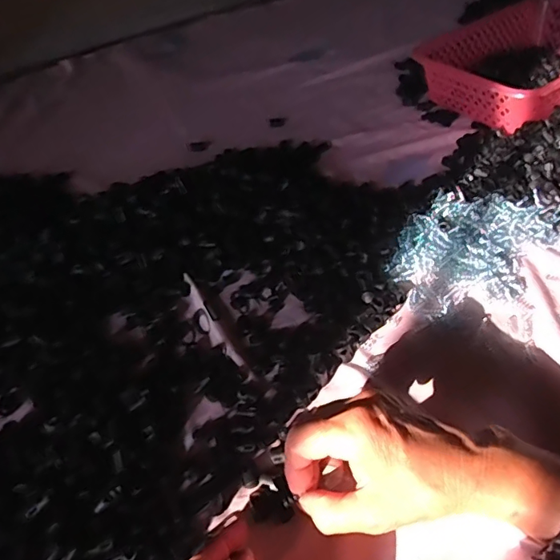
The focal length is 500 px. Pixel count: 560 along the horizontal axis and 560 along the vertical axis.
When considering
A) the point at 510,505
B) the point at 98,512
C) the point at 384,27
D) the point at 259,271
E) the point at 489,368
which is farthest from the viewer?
the point at 384,27

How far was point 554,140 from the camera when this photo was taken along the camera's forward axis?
545mm

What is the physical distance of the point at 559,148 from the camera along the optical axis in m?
0.540

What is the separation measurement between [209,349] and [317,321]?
0.338 feet

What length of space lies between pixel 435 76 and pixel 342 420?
0.558 meters

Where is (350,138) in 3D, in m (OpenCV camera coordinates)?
(0.101, -0.198, 0.705)

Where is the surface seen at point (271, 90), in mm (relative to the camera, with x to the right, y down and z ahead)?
(-10, -305, 832)

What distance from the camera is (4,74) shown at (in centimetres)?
100.7

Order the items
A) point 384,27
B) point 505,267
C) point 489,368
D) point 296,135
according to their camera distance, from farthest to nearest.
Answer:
1. point 384,27
2. point 296,135
3. point 505,267
4. point 489,368

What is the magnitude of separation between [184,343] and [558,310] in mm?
352

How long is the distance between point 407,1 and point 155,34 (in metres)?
0.520

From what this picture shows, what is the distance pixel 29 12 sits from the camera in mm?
1171

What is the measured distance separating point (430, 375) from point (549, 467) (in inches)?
5.54

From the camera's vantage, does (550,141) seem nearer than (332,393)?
No

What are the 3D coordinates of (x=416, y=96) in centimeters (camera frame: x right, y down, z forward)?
(20.9, -27.8, 75.4)

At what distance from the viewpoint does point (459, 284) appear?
1.565ft

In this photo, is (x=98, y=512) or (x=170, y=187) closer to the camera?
(x=98, y=512)

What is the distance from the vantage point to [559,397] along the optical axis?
37.6cm

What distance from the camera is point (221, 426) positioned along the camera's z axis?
417 millimetres

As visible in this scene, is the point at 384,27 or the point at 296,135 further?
the point at 384,27

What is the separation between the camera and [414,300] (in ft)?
1.563

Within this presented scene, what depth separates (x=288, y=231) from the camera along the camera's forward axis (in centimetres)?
54.4

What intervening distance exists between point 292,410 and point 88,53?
865mm
